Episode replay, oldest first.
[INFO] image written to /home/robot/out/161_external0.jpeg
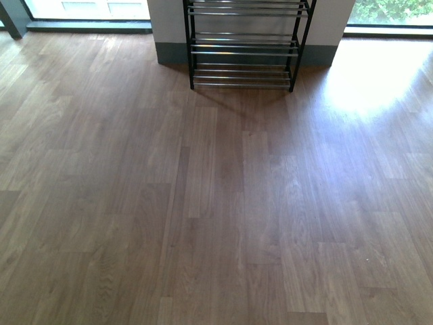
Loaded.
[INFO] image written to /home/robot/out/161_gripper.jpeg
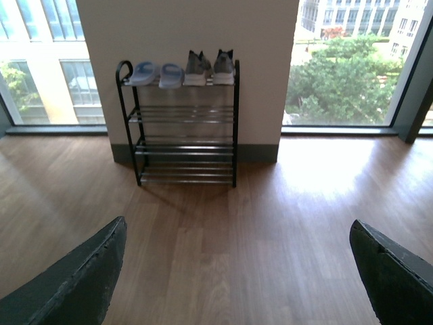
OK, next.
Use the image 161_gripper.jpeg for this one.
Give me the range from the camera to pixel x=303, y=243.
100.8 cm
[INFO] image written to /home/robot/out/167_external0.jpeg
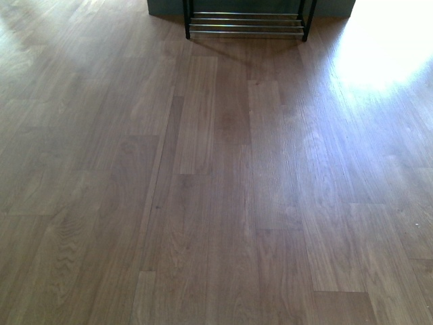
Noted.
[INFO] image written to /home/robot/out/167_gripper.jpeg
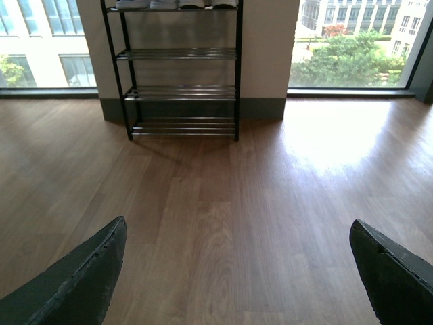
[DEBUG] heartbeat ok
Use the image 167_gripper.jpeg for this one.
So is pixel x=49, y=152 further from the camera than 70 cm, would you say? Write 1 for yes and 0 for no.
1
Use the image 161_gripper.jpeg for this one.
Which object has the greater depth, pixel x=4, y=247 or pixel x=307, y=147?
pixel x=307, y=147
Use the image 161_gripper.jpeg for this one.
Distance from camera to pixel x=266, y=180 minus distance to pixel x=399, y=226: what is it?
25.9 cm
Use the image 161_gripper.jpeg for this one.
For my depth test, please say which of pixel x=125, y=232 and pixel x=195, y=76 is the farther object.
pixel x=195, y=76
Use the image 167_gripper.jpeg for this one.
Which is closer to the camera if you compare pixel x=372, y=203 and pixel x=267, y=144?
pixel x=372, y=203
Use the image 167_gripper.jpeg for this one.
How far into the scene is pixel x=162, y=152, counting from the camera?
114.3 cm
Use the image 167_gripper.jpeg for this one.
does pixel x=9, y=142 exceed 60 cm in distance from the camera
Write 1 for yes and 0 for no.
1
